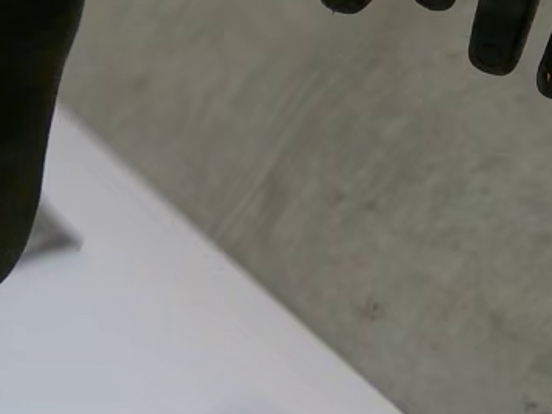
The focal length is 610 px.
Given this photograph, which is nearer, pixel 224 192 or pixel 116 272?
pixel 116 272

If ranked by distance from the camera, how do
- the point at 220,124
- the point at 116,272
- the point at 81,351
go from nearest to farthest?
the point at 81,351 < the point at 116,272 < the point at 220,124

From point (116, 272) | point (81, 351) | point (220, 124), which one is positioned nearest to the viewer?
point (81, 351)

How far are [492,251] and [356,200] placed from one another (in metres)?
0.16

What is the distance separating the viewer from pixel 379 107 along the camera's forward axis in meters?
0.68

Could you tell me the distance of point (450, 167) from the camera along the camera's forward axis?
656 mm

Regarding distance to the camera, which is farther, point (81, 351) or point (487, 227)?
point (487, 227)

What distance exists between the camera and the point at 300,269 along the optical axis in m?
0.74

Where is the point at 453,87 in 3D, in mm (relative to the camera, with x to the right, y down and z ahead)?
(192, -129, 648)

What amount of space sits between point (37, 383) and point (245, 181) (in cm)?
37.8

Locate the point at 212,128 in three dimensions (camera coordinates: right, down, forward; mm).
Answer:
(-78, -98, 774)

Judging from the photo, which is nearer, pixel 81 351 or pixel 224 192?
pixel 81 351

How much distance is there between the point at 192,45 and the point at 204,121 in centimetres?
9.6

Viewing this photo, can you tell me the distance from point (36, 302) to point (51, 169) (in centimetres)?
23.3

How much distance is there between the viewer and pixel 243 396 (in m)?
0.57

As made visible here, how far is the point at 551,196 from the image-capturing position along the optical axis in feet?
2.01

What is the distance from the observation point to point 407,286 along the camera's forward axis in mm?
686

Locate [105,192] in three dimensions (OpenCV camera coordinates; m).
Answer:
(-0.199, -0.017, 0.734)

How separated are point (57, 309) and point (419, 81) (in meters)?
0.43

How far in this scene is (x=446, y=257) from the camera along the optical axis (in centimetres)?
66.5

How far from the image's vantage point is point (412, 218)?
26.68 inches

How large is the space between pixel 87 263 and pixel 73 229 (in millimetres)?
49

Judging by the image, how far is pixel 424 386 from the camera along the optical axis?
0.69 meters
